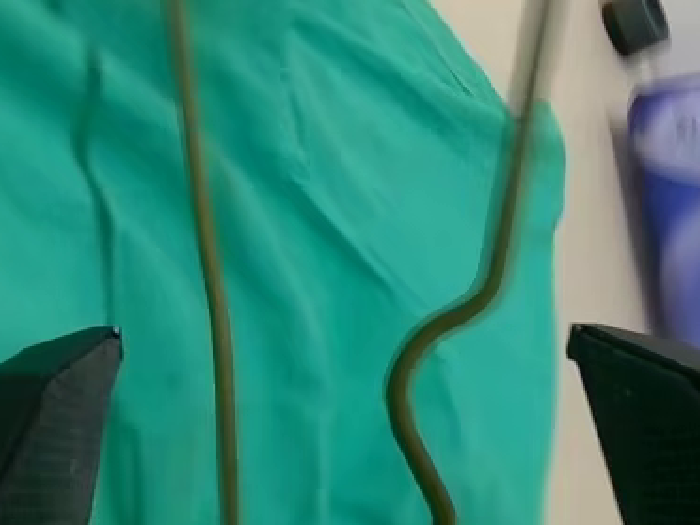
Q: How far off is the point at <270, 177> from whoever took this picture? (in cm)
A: 25.8 cm.
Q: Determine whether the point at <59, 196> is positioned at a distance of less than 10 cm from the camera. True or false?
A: False.
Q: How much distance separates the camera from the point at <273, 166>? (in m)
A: 0.259 m.
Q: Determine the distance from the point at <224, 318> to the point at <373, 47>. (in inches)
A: 6.5 in.
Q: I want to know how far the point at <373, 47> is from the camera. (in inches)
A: 13.0 in.
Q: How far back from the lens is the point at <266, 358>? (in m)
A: 0.227 m.
